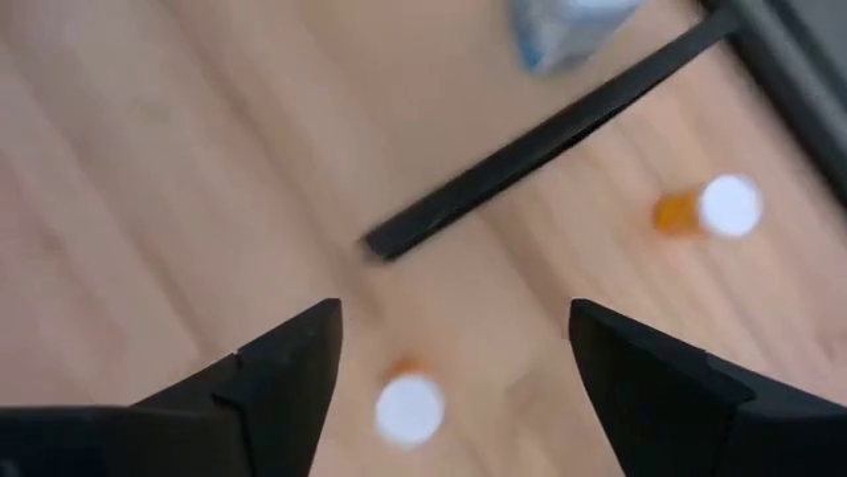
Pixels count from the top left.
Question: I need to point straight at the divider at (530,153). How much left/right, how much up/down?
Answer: 1.4 inches to the right; 1.0 inches up

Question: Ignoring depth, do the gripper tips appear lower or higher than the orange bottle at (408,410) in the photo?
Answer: higher

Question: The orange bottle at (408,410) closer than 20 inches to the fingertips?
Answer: yes

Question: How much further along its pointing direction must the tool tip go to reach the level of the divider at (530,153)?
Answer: approximately 3.6 inches

